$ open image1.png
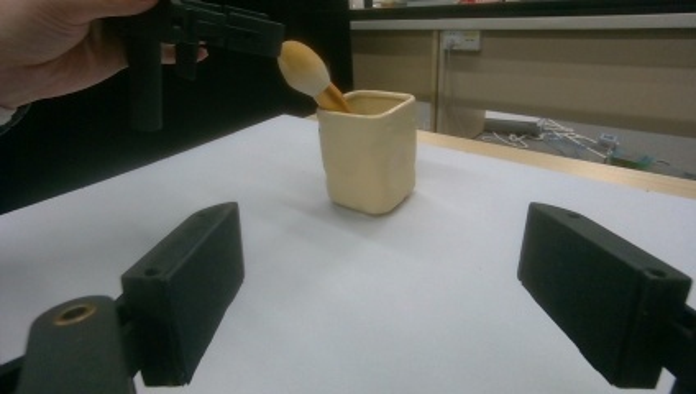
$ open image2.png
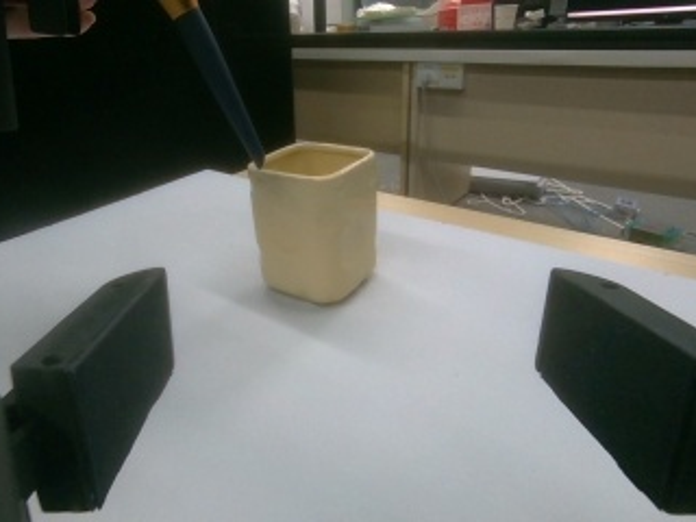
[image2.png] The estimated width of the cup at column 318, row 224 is 9.4 cm.
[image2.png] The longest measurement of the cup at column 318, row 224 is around 13.5 cm.
